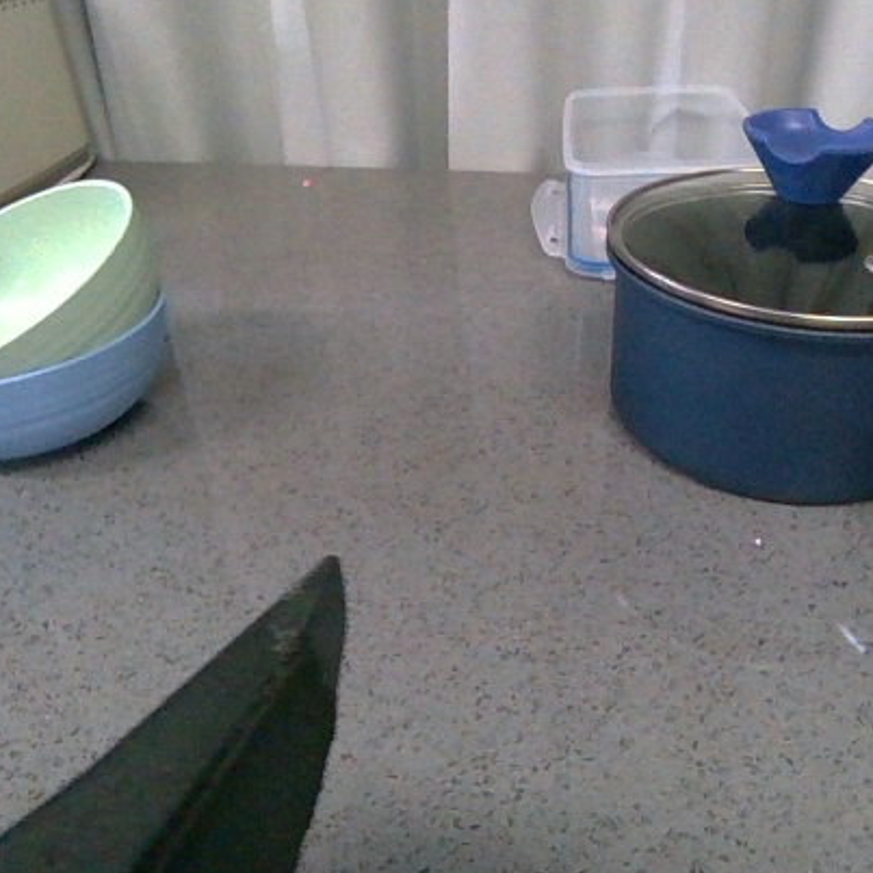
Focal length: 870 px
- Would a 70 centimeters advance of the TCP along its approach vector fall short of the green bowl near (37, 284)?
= no
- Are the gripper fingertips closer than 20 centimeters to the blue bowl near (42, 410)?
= no
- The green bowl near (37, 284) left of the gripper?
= yes
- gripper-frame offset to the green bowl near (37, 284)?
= 26.0 centimeters left, 10.3 centimeters down and 32.6 centimeters forward
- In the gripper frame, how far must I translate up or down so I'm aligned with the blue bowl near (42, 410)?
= 11.4 centimeters down
